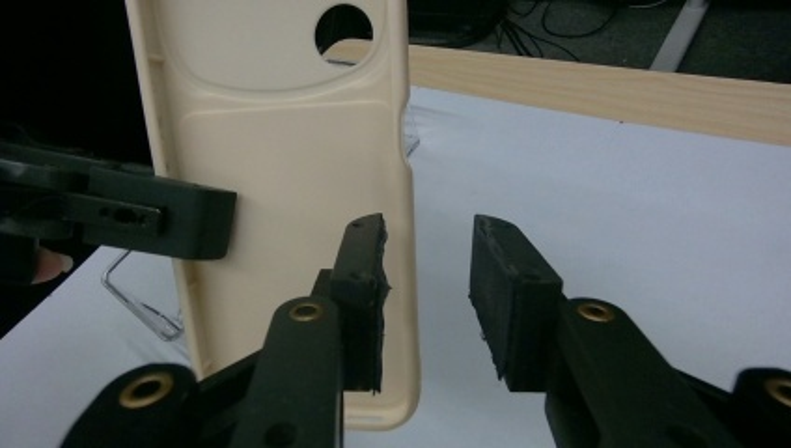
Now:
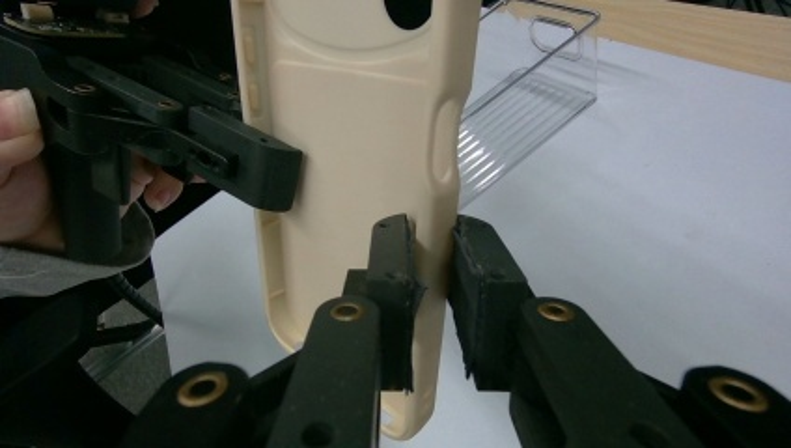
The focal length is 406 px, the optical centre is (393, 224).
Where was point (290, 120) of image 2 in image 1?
moved
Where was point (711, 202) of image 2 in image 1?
[529, 216]
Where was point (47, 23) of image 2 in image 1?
out of view
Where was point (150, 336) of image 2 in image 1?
out of view
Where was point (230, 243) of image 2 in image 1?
[53, 379]
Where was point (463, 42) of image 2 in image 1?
moved
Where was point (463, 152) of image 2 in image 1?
hidden
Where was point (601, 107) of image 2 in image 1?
[425, 147]
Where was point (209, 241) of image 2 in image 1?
[20, 386]
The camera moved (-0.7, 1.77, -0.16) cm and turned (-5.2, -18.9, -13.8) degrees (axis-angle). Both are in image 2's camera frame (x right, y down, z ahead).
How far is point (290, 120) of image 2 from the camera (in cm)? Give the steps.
Same point in image 1: it moved, so can't triangulate
Depth ≈ 13.3 cm
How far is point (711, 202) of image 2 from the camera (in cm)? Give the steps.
Same point in image 1: (529, 216)
Lens distortion: small
With the camera's turn undone = (529, 216) rotated by (5.2, 18.9, 13.8) degrees = (705, 231)
Parallax in y = 231 − 202 = 29 px
Pixels from centre = 231 − 224 = 7 px
Depth = (focal length × move down − pixels from centre × move ahead) / parallax = (406 × 1.77 − 7 × (-0.16)) / 29 = (718.62 − (-1.12)) / 29 = 719.74 / 29 = 24.8 cm
